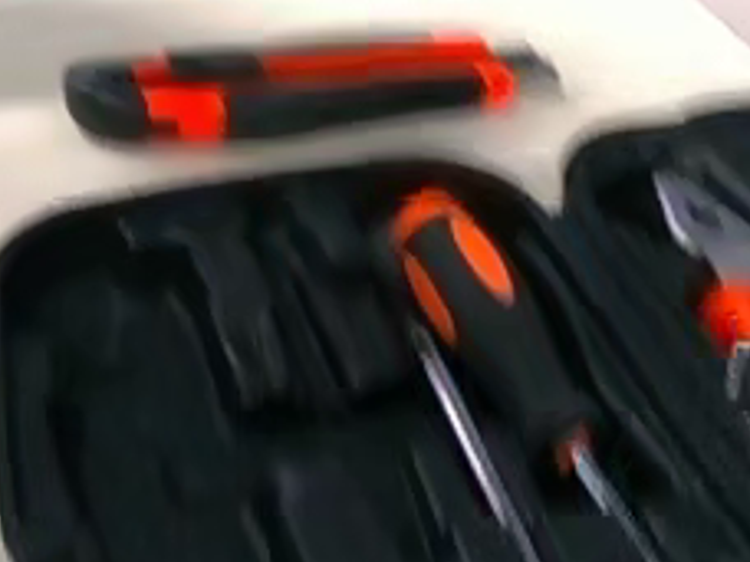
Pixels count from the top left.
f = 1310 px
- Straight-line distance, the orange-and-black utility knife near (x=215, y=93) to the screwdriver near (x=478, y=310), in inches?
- ~4.9 inches
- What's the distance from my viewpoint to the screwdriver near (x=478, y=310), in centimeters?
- ~30.0 centimeters
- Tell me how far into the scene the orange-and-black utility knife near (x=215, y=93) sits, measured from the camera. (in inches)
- ~15.1 inches
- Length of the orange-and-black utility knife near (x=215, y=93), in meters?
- ~0.157 meters
